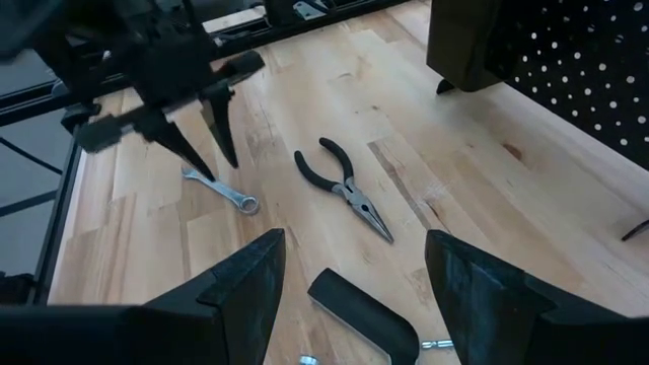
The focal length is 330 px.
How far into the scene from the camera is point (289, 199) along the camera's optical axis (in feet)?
1.172

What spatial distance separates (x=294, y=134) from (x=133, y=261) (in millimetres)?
231

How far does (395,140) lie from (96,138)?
300 mm

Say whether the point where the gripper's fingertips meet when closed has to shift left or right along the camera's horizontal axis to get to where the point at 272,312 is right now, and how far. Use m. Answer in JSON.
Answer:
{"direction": "left", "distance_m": 0.025}

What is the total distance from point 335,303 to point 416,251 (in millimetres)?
90

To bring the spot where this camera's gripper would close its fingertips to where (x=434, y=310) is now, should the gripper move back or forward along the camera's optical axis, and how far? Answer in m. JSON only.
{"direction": "forward", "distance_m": 0.153}

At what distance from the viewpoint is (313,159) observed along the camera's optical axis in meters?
0.392

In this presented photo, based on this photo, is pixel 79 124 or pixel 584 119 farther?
pixel 79 124

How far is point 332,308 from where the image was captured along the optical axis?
0.848 feet

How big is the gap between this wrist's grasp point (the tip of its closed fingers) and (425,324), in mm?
186

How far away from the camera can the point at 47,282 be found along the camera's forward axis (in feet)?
1.085

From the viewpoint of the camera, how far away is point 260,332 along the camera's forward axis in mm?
79

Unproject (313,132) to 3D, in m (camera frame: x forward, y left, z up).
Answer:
(0.424, 0.016, 0.067)

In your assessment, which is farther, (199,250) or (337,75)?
(337,75)

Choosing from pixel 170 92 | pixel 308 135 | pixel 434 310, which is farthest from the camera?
pixel 308 135

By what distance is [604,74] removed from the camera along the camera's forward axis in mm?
294

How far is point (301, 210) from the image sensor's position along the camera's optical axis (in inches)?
13.57

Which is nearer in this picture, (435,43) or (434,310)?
(434,310)

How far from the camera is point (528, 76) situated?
0.365 metres

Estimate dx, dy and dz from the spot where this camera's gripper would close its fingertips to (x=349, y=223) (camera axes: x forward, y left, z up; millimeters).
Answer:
(217, -13, -20)

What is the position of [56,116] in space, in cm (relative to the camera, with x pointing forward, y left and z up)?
(55.7, 46.4, 11.8)

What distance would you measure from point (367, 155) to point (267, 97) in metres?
0.198

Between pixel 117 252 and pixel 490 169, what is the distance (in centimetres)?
40.3

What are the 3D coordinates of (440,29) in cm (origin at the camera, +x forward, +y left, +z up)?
(34.6, -12.2, 16.4)

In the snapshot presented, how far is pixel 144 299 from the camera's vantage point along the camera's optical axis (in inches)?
11.92

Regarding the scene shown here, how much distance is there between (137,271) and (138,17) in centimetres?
23.5

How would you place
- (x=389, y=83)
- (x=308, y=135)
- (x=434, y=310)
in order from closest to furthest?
(x=434, y=310)
(x=308, y=135)
(x=389, y=83)
